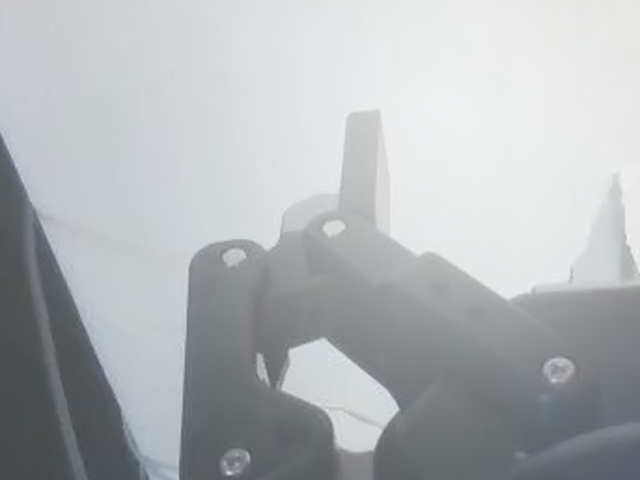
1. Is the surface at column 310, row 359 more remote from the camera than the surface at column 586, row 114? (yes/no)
Yes
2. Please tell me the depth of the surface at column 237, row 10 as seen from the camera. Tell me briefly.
Approximately 63.3 cm.
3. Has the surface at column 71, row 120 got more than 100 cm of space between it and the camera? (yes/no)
No
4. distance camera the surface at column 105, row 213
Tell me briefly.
Depth: 75.3 cm.
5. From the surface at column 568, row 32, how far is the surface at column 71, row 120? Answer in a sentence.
I get 30.0 cm.
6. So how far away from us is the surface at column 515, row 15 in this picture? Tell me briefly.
Roughly 61.1 cm.
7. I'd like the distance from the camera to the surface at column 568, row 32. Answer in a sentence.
That's 61.4 cm.
